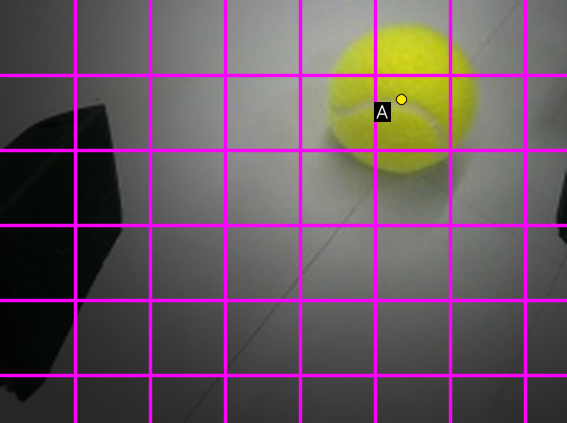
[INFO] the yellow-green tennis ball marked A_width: 6 centimeters.
